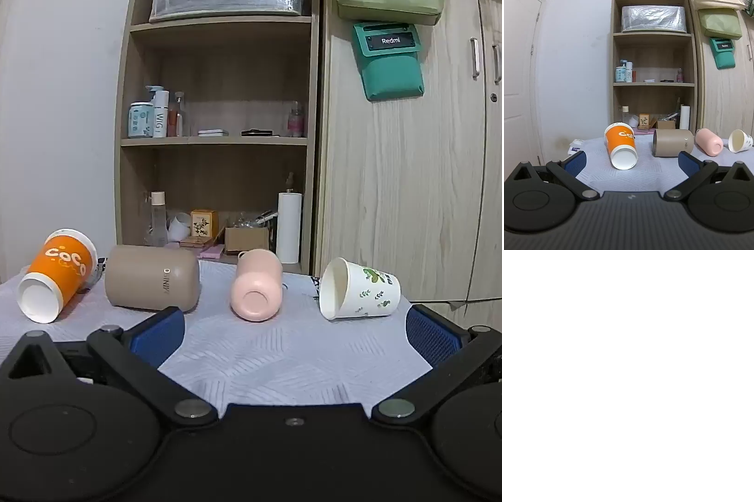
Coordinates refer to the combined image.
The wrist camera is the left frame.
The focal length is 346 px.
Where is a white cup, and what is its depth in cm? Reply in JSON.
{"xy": [359, 288], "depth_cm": 36.3}
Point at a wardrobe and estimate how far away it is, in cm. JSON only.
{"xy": [459, 189], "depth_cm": 71.3}
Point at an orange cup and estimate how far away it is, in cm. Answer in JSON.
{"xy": [57, 274], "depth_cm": 32.4}
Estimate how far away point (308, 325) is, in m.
0.370
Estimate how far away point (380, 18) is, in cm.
59.6
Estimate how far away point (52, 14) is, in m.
0.950
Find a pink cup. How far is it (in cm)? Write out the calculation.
Position in the image: (257, 289)
Edges: (231, 284), (282, 286)
Size in pixels = √((282 - 231)² + (286 - 284)²) = 51 px
Actual size ≈ 5.5 cm
Depth = focal length · actual size / size in pixels = 346 · 5.5 / 51 = 37.3 cm
